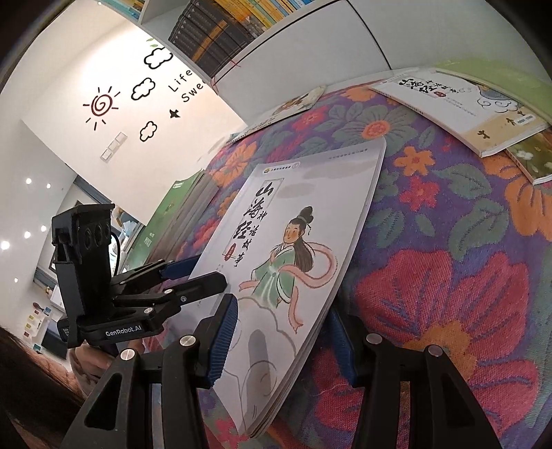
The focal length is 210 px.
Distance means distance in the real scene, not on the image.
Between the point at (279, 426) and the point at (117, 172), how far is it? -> That's roughly 175.8 cm.
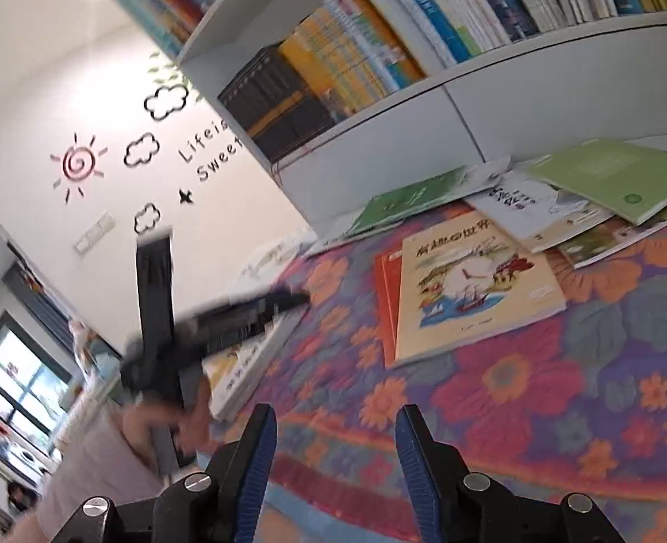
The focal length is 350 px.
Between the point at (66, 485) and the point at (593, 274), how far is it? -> That's roughly 56.8 cm.
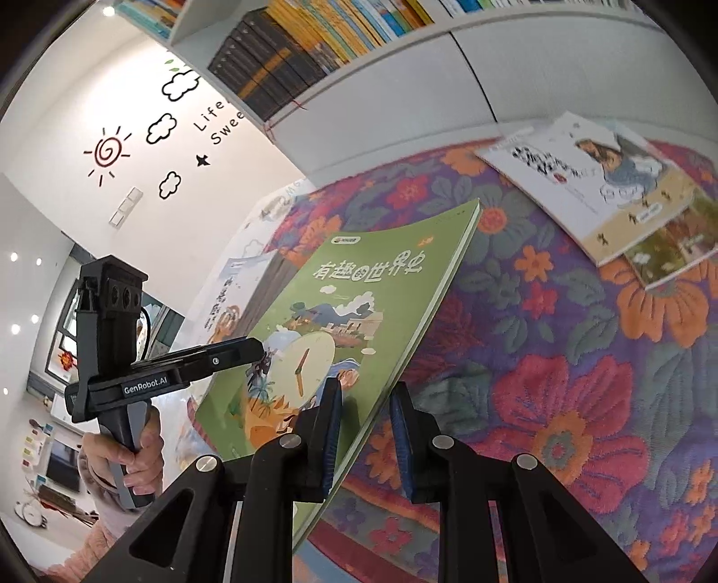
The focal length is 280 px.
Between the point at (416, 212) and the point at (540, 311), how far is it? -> That's roughly 18.4 cm.
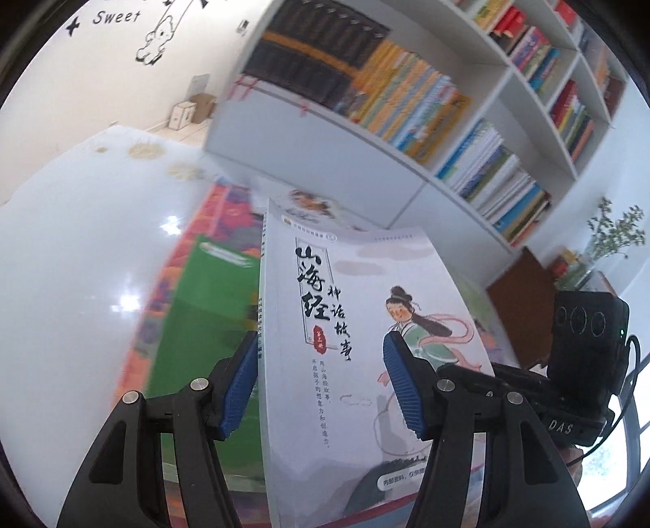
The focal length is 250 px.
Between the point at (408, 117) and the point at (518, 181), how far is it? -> That's roughly 42.0 cm.
